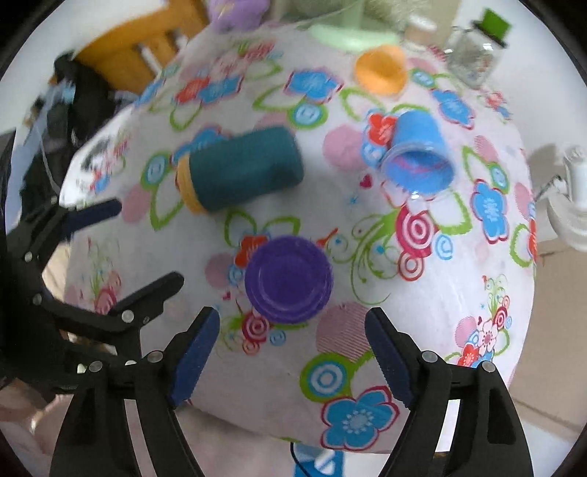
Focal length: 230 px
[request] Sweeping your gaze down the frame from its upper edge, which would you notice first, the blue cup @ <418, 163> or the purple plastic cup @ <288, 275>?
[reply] The blue cup
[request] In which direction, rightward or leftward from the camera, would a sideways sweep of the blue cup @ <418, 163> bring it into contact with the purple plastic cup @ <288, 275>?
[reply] Leftward
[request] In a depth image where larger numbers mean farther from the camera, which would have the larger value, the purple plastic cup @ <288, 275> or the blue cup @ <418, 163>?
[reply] The blue cup
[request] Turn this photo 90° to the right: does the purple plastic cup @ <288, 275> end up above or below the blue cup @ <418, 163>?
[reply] Above
